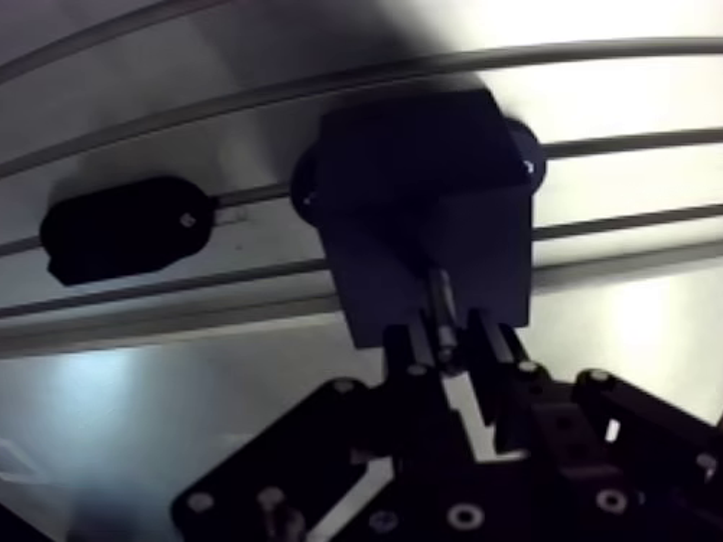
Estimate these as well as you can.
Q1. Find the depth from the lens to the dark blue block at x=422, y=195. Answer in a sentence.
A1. It's about 18.4 cm away.

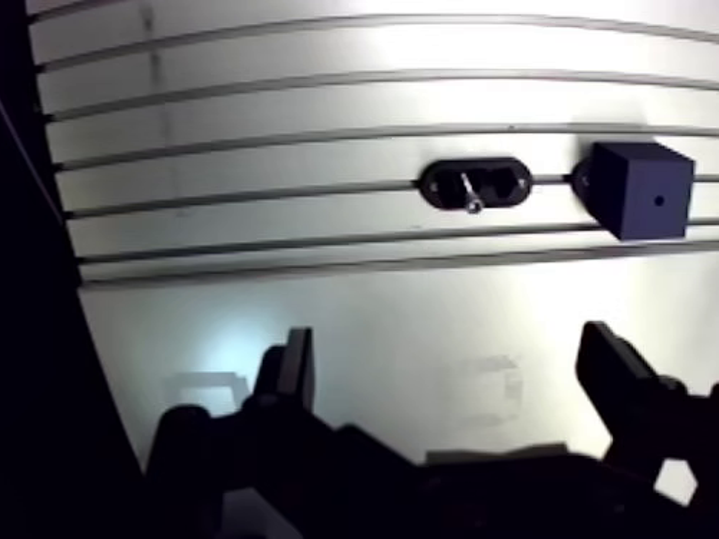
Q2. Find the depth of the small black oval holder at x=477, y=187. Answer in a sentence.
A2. It's about 47.3 cm away.

